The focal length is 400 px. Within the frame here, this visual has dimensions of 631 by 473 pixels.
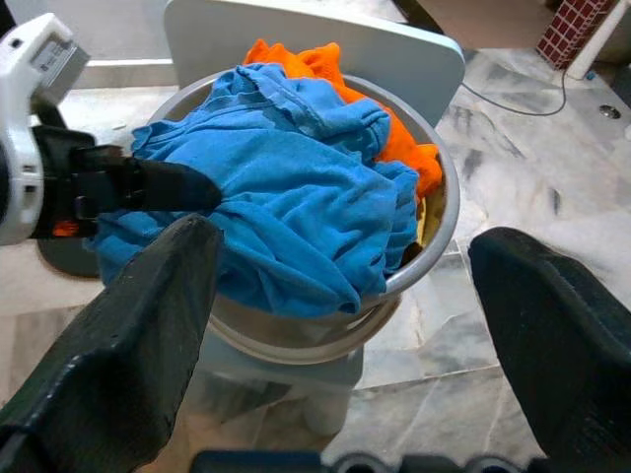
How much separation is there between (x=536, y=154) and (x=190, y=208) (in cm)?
140.4

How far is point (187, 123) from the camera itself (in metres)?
0.35

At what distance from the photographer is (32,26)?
0.618 ft

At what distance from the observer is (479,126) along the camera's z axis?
1400mm

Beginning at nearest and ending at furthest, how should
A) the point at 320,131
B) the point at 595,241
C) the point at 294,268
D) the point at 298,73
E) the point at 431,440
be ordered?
the point at 294,268, the point at 320,131, the point at 298,73, the point at 431,440, the point at 595,241

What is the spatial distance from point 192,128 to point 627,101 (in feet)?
6.27

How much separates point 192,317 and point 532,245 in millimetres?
72

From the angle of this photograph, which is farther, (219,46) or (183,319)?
(219,46)

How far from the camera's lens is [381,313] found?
454mm

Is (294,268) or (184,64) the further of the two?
(184,64)

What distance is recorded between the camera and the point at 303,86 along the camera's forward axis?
1.088 feet

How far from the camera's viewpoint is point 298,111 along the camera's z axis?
302 millimetres

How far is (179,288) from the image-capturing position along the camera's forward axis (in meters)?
0.07

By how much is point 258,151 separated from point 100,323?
257mm

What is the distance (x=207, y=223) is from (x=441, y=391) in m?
0.90

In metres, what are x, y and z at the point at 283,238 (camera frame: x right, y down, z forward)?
(-0.023, 0.002, 0.275)

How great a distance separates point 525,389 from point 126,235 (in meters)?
0.30

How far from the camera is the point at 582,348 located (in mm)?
63

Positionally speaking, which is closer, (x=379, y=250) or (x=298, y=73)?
(x=379, y=250)

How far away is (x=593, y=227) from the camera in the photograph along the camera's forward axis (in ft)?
3.94

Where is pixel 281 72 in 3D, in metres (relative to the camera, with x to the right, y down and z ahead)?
(-0.031, -0.143, 0.346)

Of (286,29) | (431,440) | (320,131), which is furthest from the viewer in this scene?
(431,440)

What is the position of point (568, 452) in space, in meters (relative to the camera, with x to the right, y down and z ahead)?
(0.043, 0.037, 0.067)
